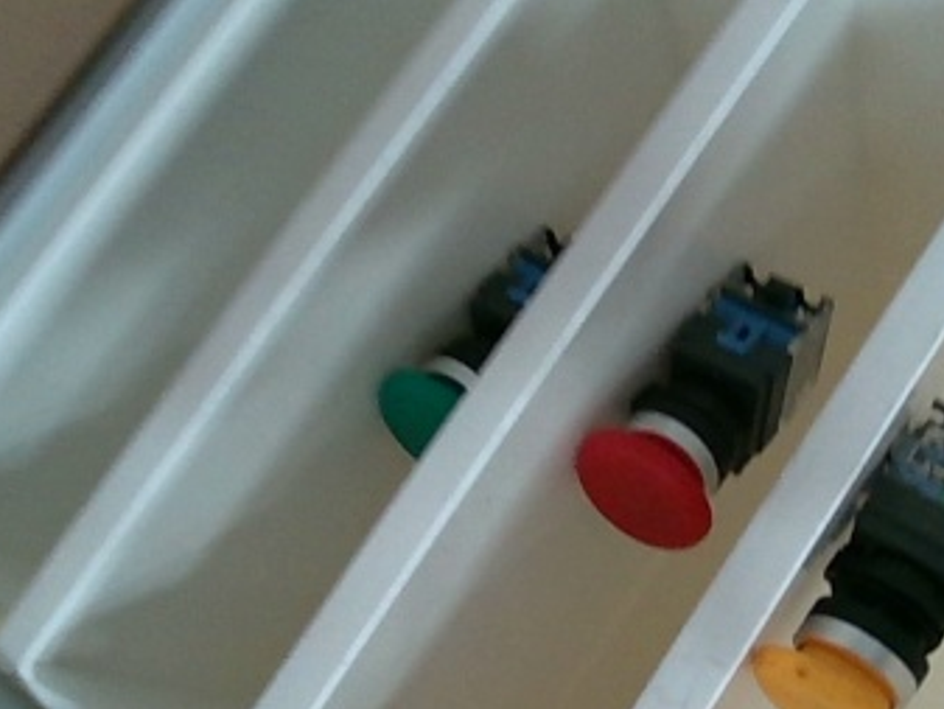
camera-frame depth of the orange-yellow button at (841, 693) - 0.221 m.
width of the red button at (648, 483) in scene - 0.036 m.
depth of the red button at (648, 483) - 0.257 m.
